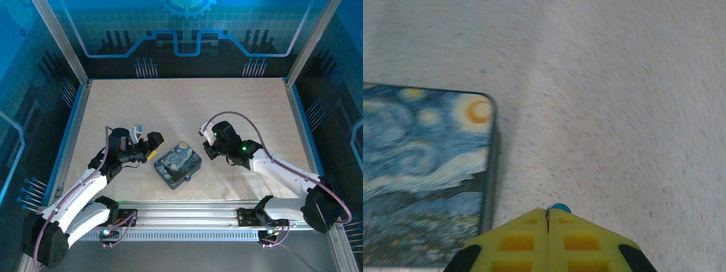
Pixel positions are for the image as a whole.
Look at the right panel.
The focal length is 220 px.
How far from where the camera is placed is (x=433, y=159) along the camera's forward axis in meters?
0.160

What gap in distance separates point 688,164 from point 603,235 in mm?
246

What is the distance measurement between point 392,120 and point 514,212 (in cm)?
13.6

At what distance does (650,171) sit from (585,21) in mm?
224

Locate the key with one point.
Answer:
(558, 208)

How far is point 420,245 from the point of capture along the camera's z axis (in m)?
0.143

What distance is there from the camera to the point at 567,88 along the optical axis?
0.277 metres

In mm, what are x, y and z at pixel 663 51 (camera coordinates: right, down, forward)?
(168, -123, 313)

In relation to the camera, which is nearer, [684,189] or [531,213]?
[531,213]

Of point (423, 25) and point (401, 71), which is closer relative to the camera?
point (401, 71)

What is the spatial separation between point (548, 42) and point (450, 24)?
132mm

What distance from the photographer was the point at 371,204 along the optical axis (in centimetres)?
14.7

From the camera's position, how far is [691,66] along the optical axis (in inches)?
12.18

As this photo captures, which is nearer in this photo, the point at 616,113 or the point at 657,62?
the point at 616,113

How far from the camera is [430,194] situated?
0.501 feet

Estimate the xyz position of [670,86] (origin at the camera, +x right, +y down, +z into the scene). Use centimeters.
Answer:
(16.8, -6.9, 29.5)

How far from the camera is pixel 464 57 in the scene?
0.277 metres

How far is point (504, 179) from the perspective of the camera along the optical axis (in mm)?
234
